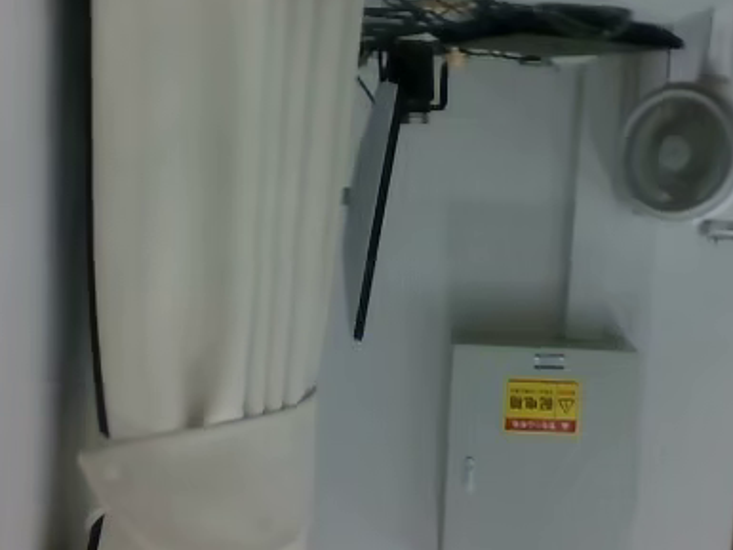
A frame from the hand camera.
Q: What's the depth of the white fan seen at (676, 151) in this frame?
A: 109.1 inches
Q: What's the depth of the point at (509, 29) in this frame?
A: 72.6 inches
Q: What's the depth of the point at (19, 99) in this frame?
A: 28.9 inches
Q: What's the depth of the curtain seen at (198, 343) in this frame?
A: 32.6 inches
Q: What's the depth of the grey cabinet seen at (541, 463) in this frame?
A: 140.1 inches
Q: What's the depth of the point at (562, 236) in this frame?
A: 134.3 inches
